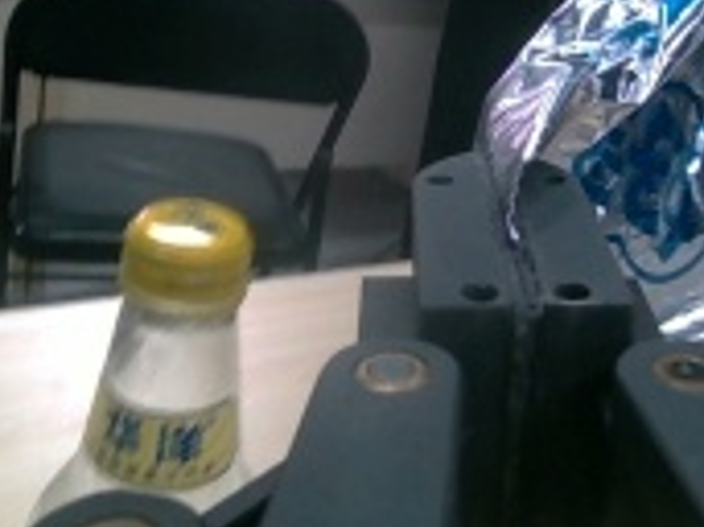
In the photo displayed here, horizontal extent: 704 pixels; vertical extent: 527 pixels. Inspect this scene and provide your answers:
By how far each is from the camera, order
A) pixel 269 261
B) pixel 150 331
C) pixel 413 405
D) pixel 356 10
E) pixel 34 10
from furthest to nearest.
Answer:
pixel 356 10 > pixel 269 261 > pixel 34 10 > pixel 150 331 > pixel 413 405

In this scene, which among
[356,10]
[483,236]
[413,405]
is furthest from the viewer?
[356,10]

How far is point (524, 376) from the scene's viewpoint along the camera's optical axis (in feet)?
0.273

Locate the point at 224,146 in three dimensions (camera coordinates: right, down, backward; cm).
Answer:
(-20.7, -19.4, -146.9)

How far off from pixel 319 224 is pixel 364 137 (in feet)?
2.344

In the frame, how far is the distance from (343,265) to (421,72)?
0.489m

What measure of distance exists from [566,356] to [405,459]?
25 millimetres

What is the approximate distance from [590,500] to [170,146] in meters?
1.387

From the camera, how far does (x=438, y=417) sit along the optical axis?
6.8cm

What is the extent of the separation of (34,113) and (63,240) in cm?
47.8

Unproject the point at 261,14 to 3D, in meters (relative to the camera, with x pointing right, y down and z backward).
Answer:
(-0.108, -0.299, -1.056)

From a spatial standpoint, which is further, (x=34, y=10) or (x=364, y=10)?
(x=364, y=10)

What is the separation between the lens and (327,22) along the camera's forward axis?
1.088 metres

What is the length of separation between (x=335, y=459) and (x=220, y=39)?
1.059 metres

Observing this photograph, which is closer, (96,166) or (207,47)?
(207,47)

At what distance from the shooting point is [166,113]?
167.5 centimetres

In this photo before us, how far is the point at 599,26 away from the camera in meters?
0.113

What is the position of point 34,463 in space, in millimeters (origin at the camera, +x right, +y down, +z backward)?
(-146, 91, -432)

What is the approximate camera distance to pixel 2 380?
18.88 inches

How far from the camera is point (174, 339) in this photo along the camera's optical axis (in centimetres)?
20.2

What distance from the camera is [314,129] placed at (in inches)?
72.56

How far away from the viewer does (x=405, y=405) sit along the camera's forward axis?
0.228 ft

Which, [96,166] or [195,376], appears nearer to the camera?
[195,376]
